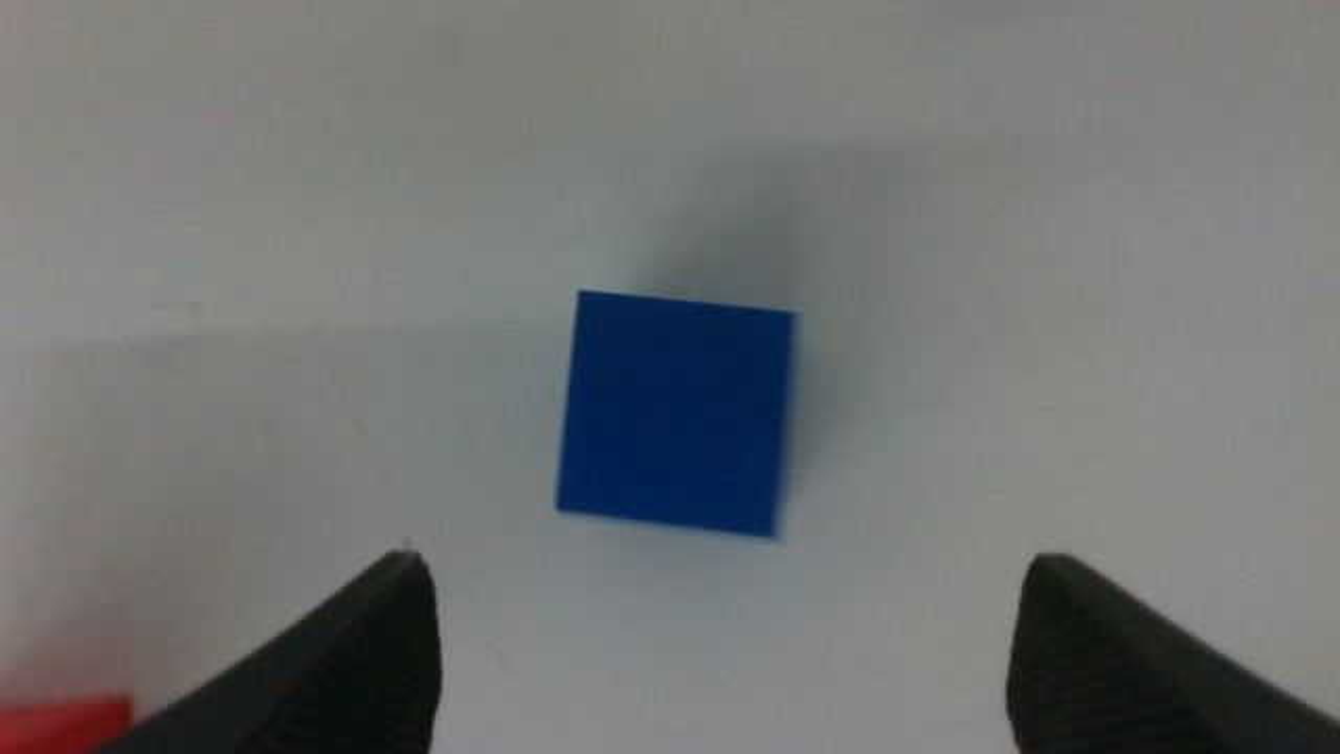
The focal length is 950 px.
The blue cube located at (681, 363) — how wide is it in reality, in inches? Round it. Roughly 2 in.
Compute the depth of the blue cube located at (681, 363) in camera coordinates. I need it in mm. I'd say 212 mm.
